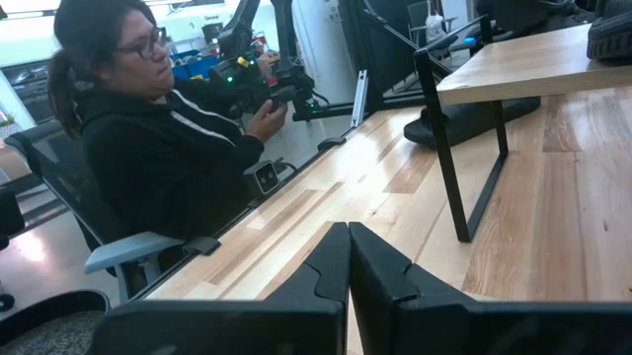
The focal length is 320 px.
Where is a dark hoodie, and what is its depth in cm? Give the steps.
Pixel: (170, 153)
Edges: (92, 169), (261, 152)
Size in pixels = sqrt((261 - 92)^2 + (169 - 152)^2) = 170 px
Actual size: about 26.8 cm
Distance = focal length * actual size / size in pixels = 320 * 26.8 / 170 = 50.4 cm
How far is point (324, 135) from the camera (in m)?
0.766
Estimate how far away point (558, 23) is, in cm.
45.1
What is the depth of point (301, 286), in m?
0.063
